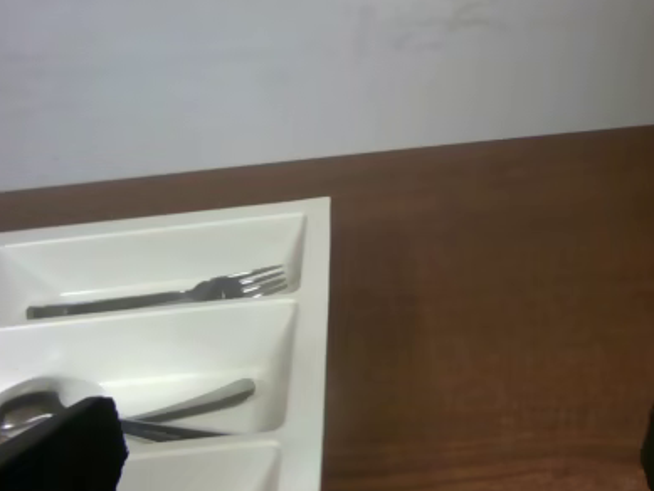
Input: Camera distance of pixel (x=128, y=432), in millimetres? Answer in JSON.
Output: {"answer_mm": 323}
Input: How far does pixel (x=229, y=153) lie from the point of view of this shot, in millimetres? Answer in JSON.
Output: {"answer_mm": 635}
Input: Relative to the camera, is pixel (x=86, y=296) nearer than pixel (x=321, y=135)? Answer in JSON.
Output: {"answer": true}
